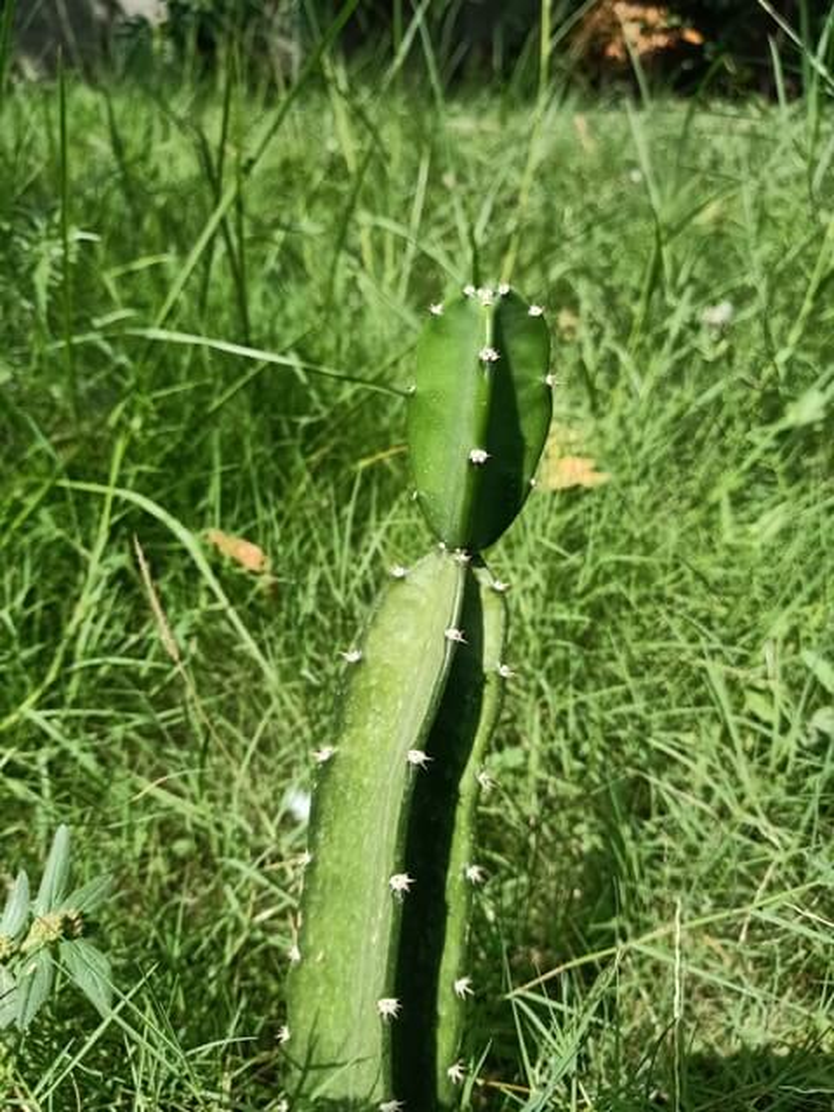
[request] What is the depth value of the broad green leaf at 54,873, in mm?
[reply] 798 mm.
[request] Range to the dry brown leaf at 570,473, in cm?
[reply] 126.6 cm.
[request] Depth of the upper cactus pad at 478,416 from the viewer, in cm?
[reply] 83.4 cm.
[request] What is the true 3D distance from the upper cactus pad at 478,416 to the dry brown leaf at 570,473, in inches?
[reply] 17.3 in.
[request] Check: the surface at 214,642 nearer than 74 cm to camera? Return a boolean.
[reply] False
